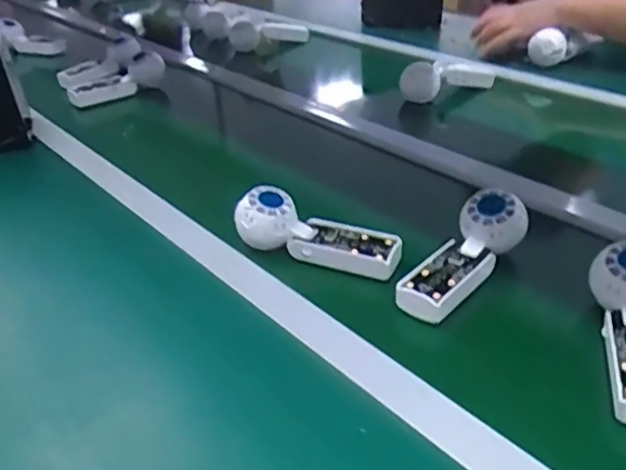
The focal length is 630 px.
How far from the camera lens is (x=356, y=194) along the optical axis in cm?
167.9

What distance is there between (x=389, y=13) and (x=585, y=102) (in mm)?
480

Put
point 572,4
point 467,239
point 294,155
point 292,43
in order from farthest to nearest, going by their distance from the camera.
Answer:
1. point 294,155
2. point 292,43
3. point 572,4
4. point 467,239

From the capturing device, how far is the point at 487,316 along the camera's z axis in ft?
1.990

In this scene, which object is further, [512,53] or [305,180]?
[305,180]

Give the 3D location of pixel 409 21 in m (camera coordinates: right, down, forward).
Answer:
(0.215, -0.475, 1.394)

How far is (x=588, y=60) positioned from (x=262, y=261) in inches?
35.70

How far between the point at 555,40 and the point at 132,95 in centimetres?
75.0

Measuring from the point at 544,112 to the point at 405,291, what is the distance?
0.787 m

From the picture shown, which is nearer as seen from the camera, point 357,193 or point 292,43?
point 292,43

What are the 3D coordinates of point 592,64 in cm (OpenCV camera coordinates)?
(55.1, -33.6, 123.6)

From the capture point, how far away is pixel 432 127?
3.501 ft

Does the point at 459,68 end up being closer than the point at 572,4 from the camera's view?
Yes

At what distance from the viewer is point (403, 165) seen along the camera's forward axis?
1635mm

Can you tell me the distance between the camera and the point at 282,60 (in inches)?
56.76

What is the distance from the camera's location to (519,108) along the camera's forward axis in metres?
1.167

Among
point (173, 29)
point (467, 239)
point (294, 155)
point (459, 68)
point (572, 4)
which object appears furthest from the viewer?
point (173, 29)

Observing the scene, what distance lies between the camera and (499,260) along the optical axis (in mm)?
611

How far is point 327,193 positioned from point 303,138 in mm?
173

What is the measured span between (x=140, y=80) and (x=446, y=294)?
77.6 centimetres

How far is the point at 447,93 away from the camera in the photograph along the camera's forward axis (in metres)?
1.039

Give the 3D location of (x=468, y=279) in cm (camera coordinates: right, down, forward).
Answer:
(14.1, 4.1, 56.8)

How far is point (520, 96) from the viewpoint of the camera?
3.736 feet
